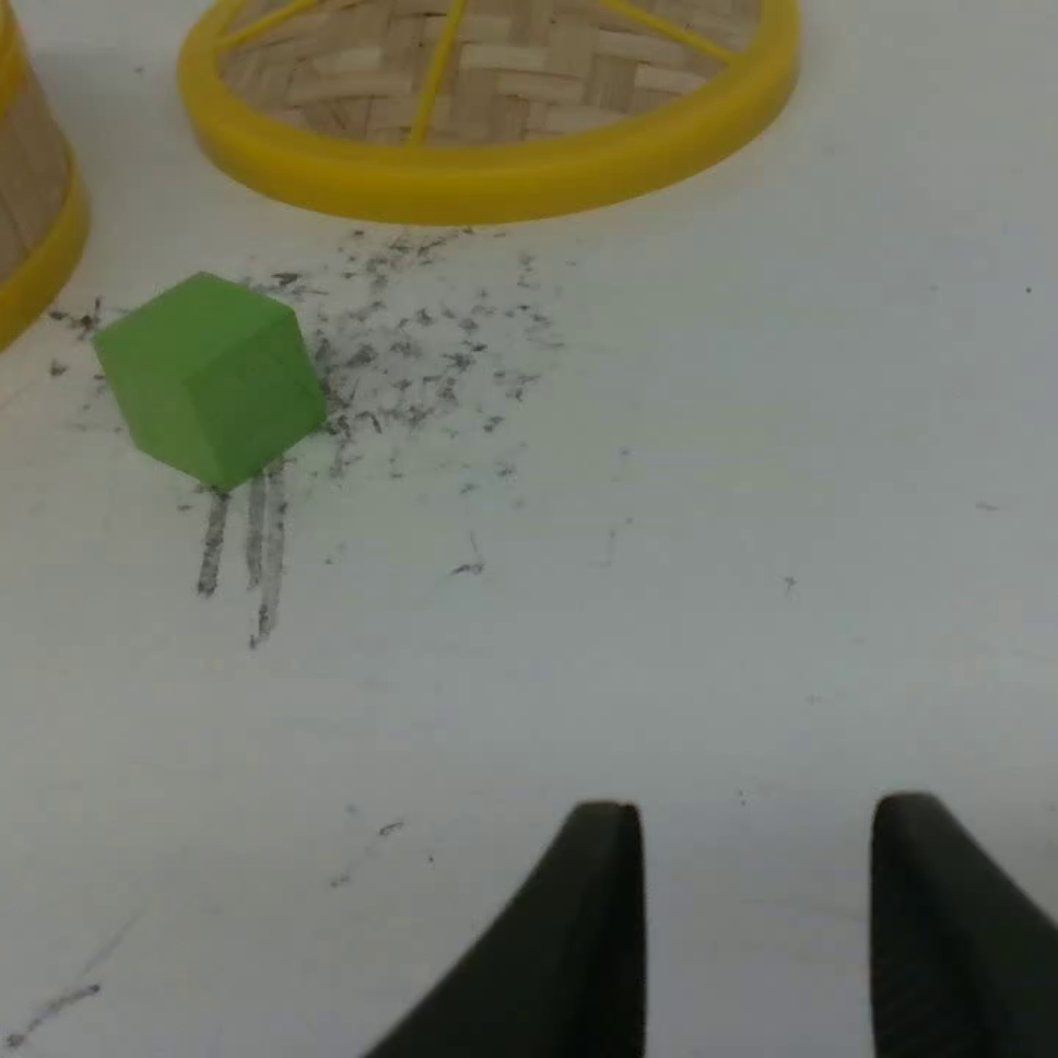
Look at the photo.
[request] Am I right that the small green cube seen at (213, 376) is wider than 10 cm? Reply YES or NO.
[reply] NO
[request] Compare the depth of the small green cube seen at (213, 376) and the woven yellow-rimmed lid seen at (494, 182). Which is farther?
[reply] woven yellow-rimmed lid
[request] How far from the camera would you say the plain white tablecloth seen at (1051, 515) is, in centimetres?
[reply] 31
